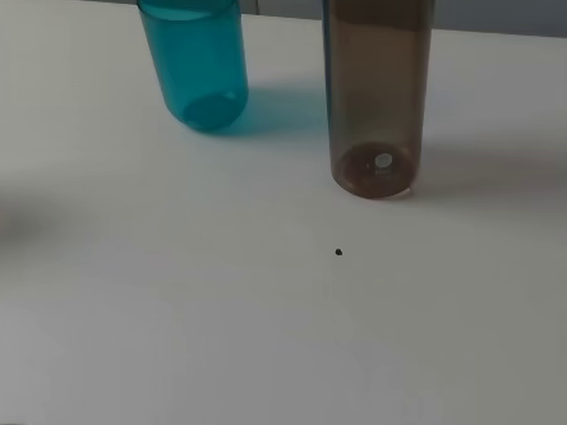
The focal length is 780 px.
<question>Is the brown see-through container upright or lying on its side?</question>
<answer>upright</answer>
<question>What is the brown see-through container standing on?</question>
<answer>a white surface</answer>
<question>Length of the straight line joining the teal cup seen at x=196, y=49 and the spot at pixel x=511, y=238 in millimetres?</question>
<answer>249</answer>
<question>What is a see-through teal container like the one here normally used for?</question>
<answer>It is normally used for holding drinks.</answer>
